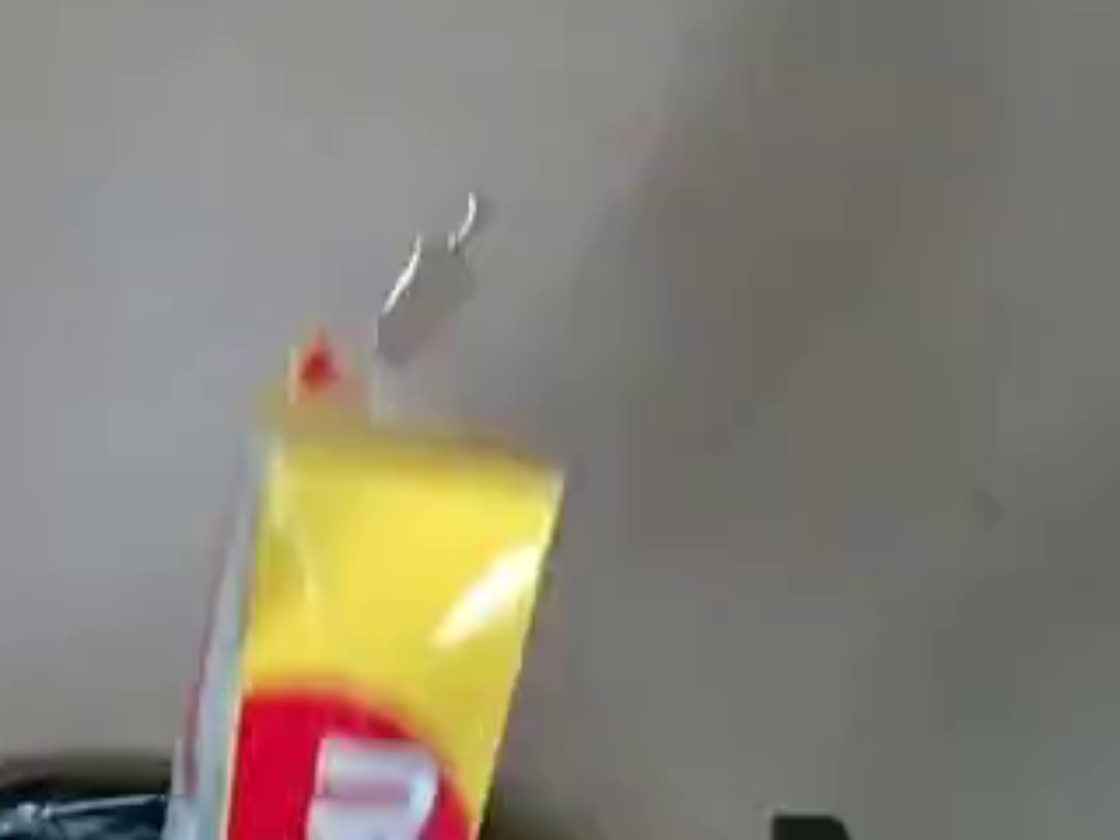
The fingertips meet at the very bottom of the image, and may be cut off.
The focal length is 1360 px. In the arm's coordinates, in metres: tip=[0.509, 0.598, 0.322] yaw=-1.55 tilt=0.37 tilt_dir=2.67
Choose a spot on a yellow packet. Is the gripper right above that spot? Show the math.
Yellow packet: pixel (386, 558)
Spot straight below the gripper: (381, 827)
Error right in the picture ≈ 0.003 m
Error up in the picture ≈ 0.040 m
Picture right, in the arm's axes = (cos(yaw), sin(yaw)) = (cos(-1.55), sin(-1.55)) = (0.021, -1.000)
Picture up, in the arm's axes = (-sin(yaw), cos(yaw)) = (1.000, 0.021)
Move = error right × picture right + error up × picture up = 0.003 × (0.021, -1.000) + 0.040 × (1.000, 0.021) = (0.040, -0.002) m
Goal = tip + move = (0.509, 0.598) + (0.040, -0.002) = (0.549, 0.596) m
Length of the move = √(0.040² + (-0.002)²) = 0.040 m
Lined up (within 0.02 m)? 0.040 ≥ 0.02, so no
